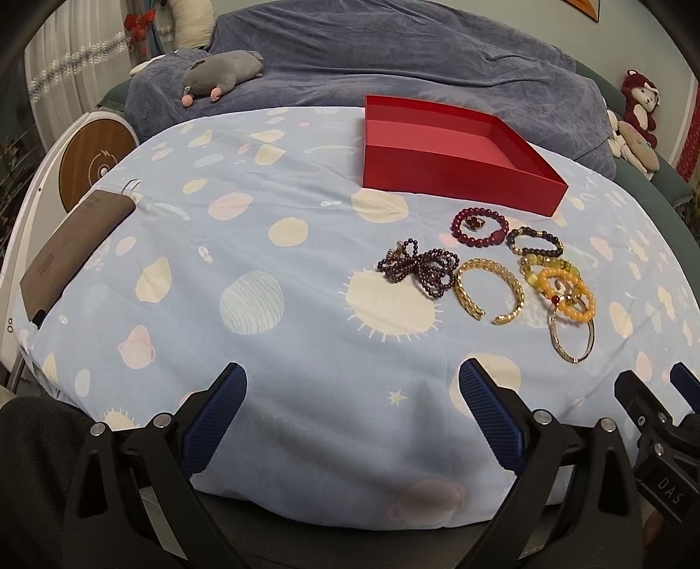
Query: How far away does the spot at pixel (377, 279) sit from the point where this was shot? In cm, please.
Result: around 19.1 cm
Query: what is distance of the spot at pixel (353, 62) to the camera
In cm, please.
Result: around 93.6 cm
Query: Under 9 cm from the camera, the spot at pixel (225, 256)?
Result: no
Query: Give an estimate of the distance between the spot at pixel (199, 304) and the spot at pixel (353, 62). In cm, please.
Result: around 129.7 cm
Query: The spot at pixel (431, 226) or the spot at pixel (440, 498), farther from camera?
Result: the spot at pixel (431, 226)
